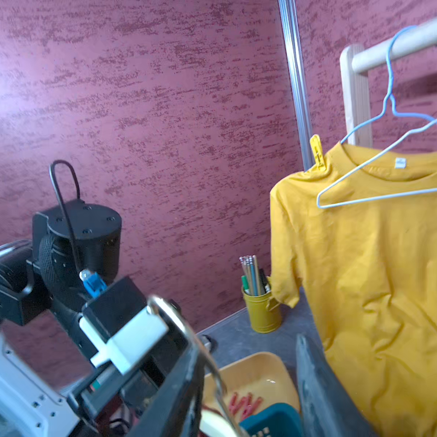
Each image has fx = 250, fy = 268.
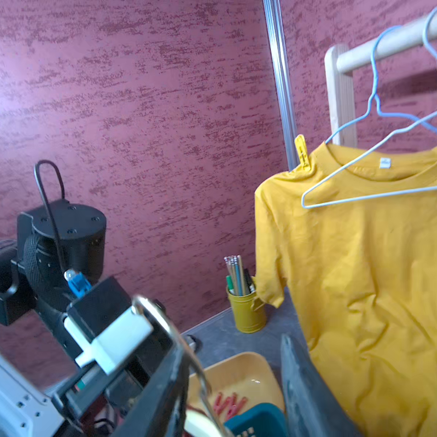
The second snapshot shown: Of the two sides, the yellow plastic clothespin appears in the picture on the right.
